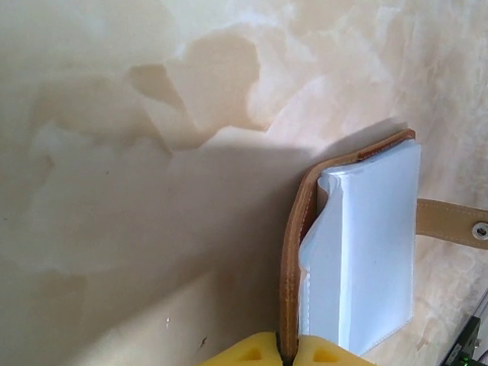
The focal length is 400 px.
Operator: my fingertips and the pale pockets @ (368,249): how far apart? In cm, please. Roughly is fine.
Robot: roughly 8 centimetres
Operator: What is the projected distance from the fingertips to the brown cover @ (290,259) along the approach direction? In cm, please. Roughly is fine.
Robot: 2 centimetres along the approach axis.
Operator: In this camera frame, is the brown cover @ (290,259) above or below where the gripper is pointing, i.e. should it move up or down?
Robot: Needs to go up.
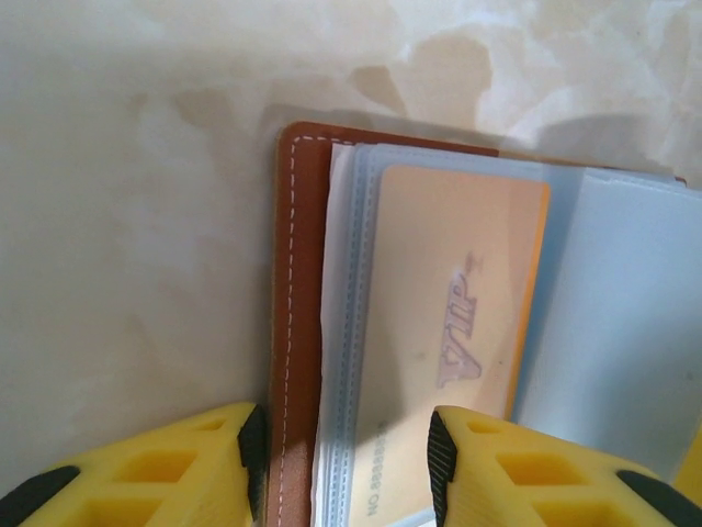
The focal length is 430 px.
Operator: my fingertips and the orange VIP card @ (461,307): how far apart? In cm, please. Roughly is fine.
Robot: roughly 4 centimetres
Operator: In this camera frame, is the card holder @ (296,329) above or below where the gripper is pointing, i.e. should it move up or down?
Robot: Needs to go up.
